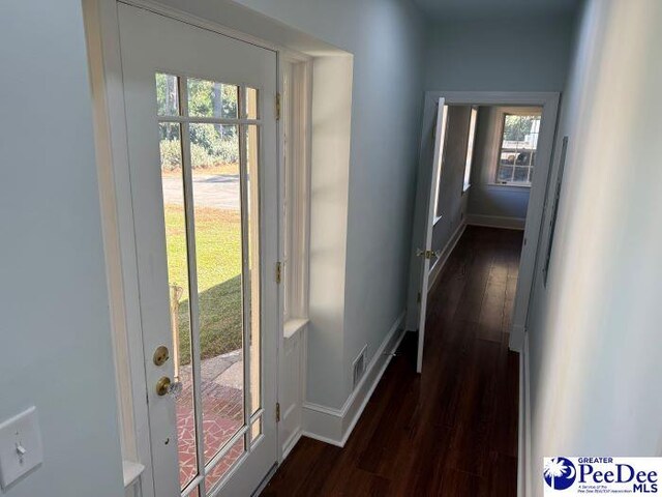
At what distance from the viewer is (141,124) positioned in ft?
4.43

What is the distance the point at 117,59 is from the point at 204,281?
808 mm

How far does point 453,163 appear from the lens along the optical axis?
21.0ft

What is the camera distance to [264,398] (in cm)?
229

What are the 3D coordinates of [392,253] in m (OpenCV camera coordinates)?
(0.47, 0.04, 3.56)

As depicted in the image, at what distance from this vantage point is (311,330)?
2658mm

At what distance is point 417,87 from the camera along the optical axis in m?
3.56

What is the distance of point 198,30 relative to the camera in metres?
1.50

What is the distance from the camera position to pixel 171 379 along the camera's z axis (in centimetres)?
163

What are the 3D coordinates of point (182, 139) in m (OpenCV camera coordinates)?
(-0.48, -0.35, 1.52)

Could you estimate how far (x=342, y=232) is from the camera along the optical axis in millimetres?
2451

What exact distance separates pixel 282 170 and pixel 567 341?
1.34m

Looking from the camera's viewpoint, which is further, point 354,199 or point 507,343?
point 507,343

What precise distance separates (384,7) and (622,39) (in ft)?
4.97

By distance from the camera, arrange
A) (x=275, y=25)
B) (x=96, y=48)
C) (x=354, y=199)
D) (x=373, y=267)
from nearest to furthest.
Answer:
(x=96, y=48) < (x=275, y=25) < (x=354, y=199) < (x=373, y=267)

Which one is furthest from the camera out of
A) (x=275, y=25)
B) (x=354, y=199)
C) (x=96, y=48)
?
(x=354, y=199)

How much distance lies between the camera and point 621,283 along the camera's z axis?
1.00m

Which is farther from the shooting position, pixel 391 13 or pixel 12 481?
pixel 391 13

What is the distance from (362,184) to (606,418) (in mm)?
1834

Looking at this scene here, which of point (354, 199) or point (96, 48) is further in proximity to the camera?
point (354, 199)

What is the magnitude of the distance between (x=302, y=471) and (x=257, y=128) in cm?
180

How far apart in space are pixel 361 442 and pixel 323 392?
38 cm

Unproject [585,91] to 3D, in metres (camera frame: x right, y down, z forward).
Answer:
(1.13, -0.69, 2.07)
